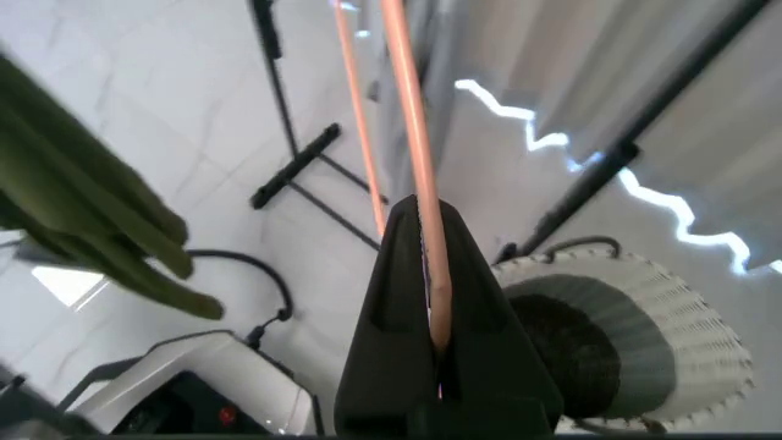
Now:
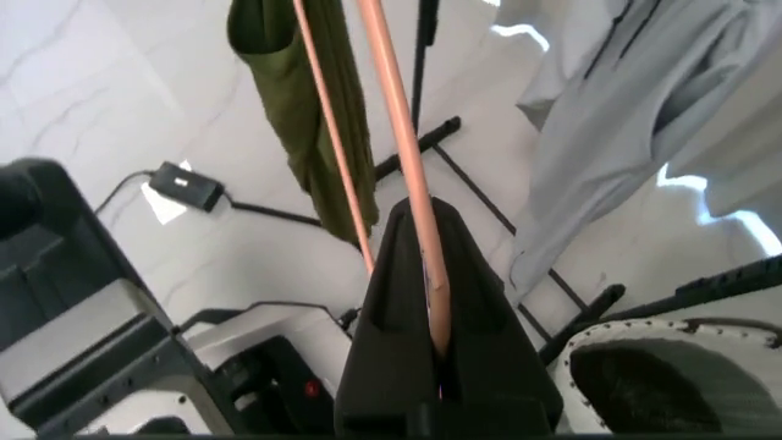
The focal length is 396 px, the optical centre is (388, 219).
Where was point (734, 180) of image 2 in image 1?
[582, 131]
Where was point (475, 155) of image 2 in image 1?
[360, 156]
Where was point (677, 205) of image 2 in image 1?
[546, 163]
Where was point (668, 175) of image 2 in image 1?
[535, 138]
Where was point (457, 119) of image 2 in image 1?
[335, 125]
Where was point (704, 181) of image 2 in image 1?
[563, 136]
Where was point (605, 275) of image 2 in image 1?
[499, 239]
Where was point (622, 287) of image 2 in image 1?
[514, 245]
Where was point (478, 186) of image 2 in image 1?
[368, 183]
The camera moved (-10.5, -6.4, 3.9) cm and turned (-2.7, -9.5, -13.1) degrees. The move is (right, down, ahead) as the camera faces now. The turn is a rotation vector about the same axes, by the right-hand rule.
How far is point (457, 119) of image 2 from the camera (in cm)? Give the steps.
Match in image 1: (335, 125)
Lens distortion: small
With the camera's turn undone = (335, 125) rotated by (2.7, 9.5, 13.1) degrees = (425, 103)
Shift in x = 425 - 457 = -32 px
Pixels from centre = 425 - 388 = 37 px
Depth = (focal length * move right - pixels from centre * move ahead) / shift = (396 * (-10.5) - 37 * 3.9) / (-32) = (-4158 - 144.3) / (-32) = -4302.3 / (-32) = 134.4 cm
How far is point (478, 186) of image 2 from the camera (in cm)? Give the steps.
Match in image 1: (368, 183)
Lens distortion: small
With the camera's turn undone = (368, 183) rotated by (2.7, 9.5, 13.1) degrees = (444, 168)
Shift in x = 444 - 478 = -34 px
Pixels from centre = 444 - 388 = 56 px
Depth = (focal length * move right - pixels from centre * move ahead) / shift = (396 * (-10.5) - 56 * 3.9) / (-34) = (-4158 - 218.4) / (-34) = -4376.4 / (-34) = 128.7 cm
